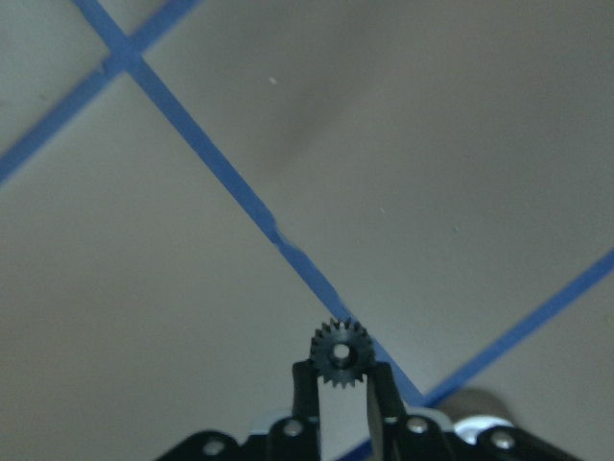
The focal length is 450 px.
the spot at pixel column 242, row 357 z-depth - 251mm
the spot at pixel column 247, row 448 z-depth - 114mm
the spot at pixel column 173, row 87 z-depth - 221mm
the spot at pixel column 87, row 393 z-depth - 254mm
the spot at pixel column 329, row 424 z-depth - 260mm
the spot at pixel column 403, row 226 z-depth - 237mm
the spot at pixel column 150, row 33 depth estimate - 215mm
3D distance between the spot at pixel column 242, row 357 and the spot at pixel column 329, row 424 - 65mm
